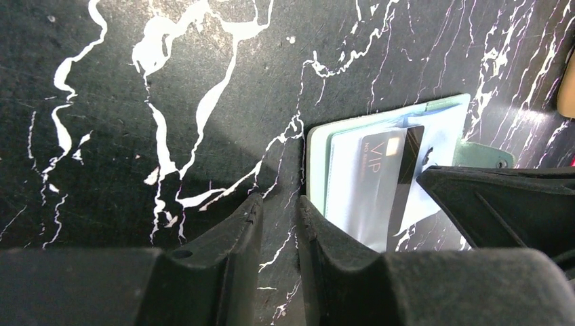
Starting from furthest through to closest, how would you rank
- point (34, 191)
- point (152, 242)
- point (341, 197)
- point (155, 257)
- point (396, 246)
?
point (396, 246), point (341, 197), point (152, 242), point (34, 191), point (155, 257)

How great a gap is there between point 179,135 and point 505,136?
33.1 centimetres

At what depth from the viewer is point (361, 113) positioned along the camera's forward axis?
6.72 inches

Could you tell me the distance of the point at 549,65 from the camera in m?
0.299

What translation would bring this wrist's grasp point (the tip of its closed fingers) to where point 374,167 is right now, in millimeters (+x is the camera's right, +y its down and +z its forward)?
(61, -17, 36)

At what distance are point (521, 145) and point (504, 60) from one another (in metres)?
0.150

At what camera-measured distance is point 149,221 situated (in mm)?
123

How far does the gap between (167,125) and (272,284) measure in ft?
0.391

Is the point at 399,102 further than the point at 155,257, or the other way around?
the point at 399,102

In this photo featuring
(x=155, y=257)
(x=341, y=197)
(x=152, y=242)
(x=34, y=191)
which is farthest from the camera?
(x=341, y=197)

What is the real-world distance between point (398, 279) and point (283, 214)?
5.31 inches

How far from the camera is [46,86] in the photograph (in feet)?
0.293

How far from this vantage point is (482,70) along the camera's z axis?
229mm

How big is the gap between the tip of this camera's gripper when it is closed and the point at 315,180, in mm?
26

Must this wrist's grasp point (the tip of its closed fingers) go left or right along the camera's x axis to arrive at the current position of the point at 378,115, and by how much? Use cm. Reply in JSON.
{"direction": "right", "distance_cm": 6.0}

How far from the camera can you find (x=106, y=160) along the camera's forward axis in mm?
106

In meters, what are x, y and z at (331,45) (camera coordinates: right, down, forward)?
(0.024, -0.058, 0.142)

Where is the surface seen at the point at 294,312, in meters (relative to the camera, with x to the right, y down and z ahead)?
(0.009, 0.103, 0.205)

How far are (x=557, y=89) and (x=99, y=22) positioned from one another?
1.476 ft

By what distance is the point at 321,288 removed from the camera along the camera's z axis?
6.2 centimetres

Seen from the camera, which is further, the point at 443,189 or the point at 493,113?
the point at 493,113

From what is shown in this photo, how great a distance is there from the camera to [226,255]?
0.242ft

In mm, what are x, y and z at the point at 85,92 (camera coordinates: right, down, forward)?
(-65, -24, 95)

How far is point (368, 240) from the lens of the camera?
214 millimetres

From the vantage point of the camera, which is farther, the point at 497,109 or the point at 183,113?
the point at 497,109

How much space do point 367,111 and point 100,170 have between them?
0.453 ft

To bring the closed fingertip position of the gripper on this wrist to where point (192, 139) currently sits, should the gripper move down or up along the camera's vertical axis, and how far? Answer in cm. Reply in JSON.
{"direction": "up", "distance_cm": 2.9}
